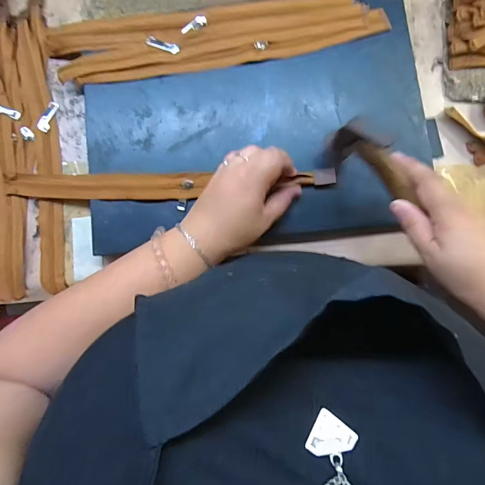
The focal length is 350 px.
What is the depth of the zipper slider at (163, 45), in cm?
43.5
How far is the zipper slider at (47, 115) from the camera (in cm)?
44.3
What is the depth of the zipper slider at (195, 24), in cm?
42.0
